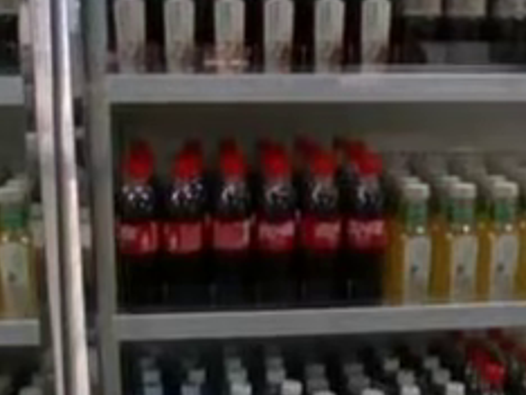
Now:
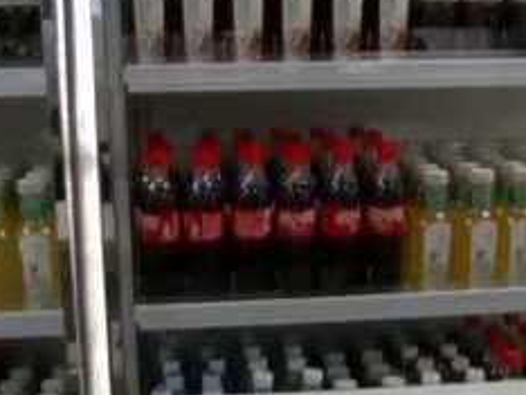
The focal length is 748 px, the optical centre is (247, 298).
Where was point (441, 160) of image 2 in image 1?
[423, 174]
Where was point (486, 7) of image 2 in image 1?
[469, 22]
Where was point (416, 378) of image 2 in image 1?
[396, 391]
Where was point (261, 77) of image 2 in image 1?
[243, 89]
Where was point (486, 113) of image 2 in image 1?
[472, 126]
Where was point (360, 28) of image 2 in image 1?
[342, 41]
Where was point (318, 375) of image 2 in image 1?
[296, 388]
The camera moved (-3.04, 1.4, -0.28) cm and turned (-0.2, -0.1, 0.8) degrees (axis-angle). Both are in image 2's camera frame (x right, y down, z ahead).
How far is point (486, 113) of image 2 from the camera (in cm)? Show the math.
Same point in image 1: (472, 126)
Lens distortion: small
Without the rotation = (472, 126) rotated by (0.2, 0.1, -0.8) degrees = (471, 120)
Parallax in x = 471 - 486 = -15 px
Pixels from centre = 471 - 247 = 224 px
Depth = (focal length * move right - pixels from centre * move ahead) / parallax = (748 * (-3.04) - 224 * (-0.28)) / (-15) = (-2273.92 - (-62.72)) / (-15) = -2211.2 / (-15) = 147.4 cm
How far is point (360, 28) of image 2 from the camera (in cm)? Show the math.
Same point in image 1: (342, 41)
Lens distortion: small
Without the rotation = (342, 41) rotated by (0.2, 0.1, -0.8) degrees = (340, 37)
Parallax in x = 340 - 360 = -20 px
Pixels from centre = 340 - 247 = 93 px
Depth = (focal length * move right - pixels from centre * move ahead) / parallax = (748 * (-3.04) - 93 * (-0.28)) / (-20) = (-2273.92 - (-26.04)) / (-20) = -2247.88 / (-20) = 112.4 cm
